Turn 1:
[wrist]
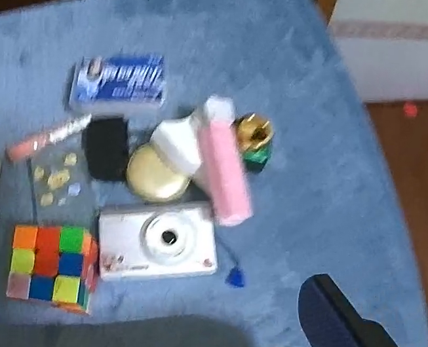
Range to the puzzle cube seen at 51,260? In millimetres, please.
roughly 258 millimeters
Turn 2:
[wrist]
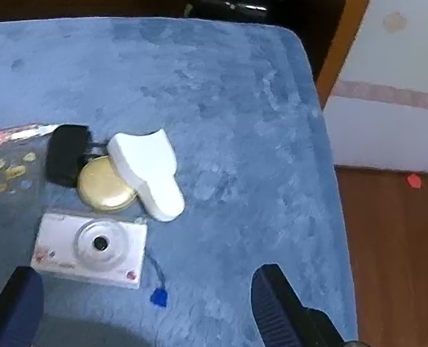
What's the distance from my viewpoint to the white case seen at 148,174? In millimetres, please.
roughly 332 millimeters
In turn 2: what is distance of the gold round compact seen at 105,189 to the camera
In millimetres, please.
roughly 334 millimeters
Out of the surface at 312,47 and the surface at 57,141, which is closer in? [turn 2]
the surface at 57,141
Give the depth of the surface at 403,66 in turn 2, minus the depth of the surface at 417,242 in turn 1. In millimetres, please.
-199 millimeters
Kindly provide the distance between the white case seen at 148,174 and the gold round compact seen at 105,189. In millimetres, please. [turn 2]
roughly 39 millimeters
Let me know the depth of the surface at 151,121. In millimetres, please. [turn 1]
roughly 368 millimeters
